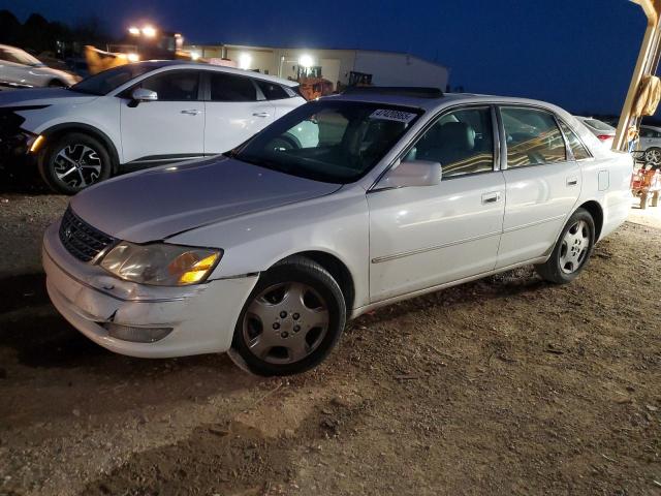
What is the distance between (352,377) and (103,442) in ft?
4.43

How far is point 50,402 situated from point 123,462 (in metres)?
0.61

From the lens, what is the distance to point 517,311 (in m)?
4.32

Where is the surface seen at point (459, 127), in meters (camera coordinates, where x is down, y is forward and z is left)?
(-0.83, 3.79, -0.88)

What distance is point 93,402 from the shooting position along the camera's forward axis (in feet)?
8.86

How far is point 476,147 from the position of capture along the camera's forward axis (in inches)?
152

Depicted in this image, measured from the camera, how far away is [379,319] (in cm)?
393

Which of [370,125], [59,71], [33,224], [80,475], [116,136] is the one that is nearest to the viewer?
[80,475]

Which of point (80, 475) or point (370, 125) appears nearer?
point (80, 475)

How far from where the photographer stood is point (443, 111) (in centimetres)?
366

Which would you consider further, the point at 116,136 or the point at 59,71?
the point at 59,71

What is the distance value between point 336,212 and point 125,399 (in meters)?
1.44

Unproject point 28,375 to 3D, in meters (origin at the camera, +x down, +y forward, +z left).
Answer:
(0.66, 2.87, 1.57)

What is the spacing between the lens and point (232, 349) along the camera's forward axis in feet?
9.67

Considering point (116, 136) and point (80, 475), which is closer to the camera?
point (80, 475)

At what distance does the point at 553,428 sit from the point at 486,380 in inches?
19.4

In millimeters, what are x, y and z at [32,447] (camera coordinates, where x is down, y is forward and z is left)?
(855, 2359, 1275)

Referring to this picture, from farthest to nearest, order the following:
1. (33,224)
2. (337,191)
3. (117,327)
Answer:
(33,224), (337,191), (117,327)

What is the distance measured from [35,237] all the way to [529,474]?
4.52 meters

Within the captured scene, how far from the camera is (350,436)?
2639 millimetres

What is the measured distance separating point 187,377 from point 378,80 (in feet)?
134

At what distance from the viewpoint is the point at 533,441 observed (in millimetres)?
2711

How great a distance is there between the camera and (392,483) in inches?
92.4
